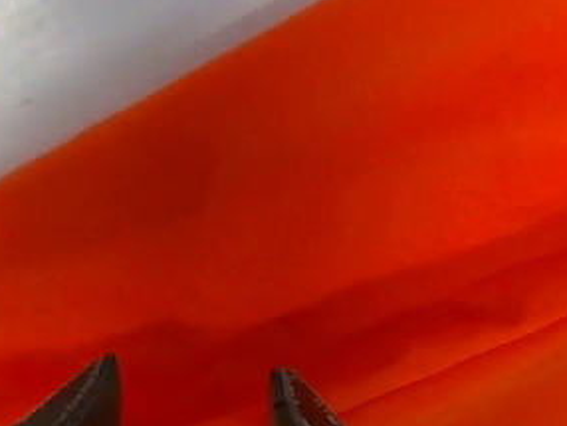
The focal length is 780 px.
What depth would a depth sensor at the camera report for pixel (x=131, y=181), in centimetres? Pixel (x=131, y=181) sits about 19.6 cm away.
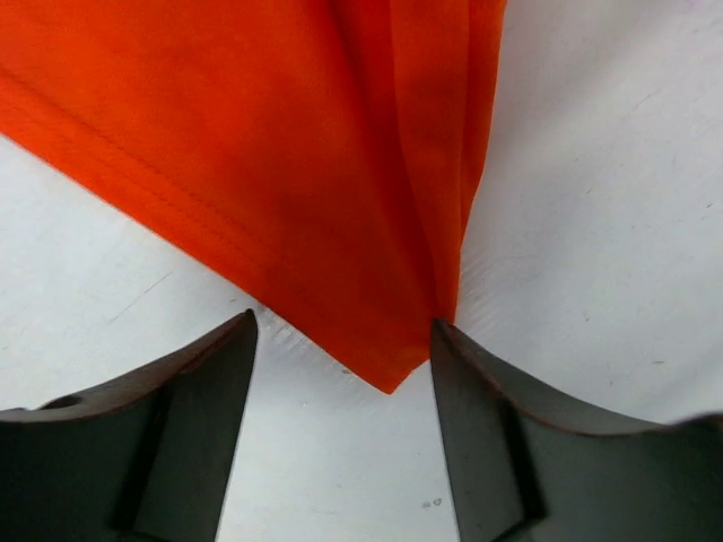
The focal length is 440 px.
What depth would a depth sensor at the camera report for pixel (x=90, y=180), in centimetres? Pixel (x=90, y=180) sits about 13.6 cm away.
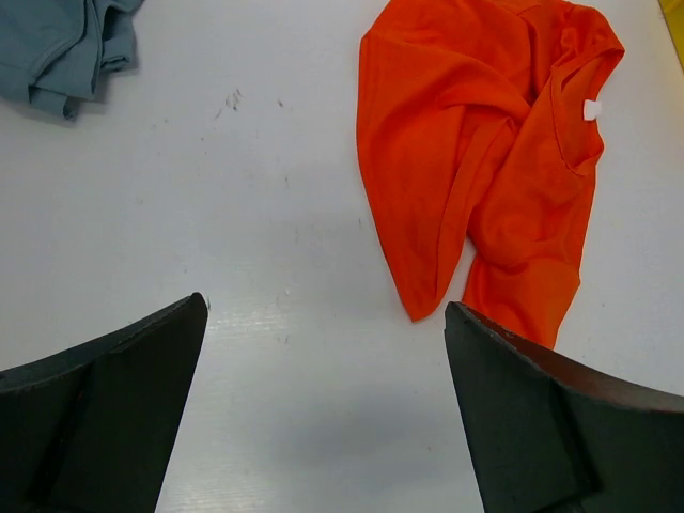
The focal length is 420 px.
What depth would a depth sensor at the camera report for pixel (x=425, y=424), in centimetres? Pixel (x=425, y=424) sits about 38.7 cm away.
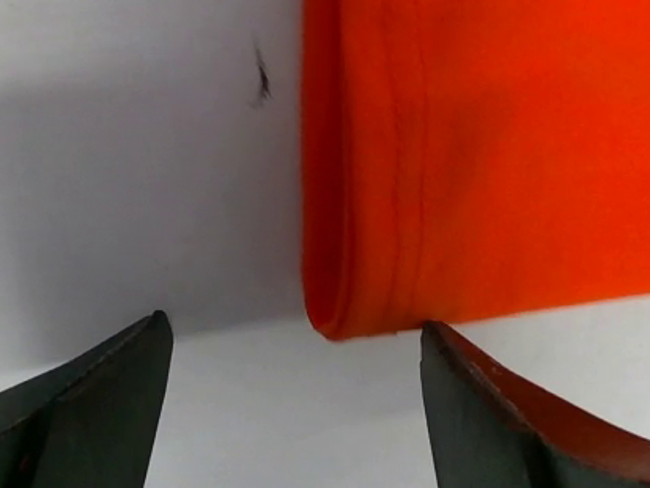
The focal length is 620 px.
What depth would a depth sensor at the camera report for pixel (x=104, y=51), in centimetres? Pixel (x=104, y=51) sits about 11.5 cm away.
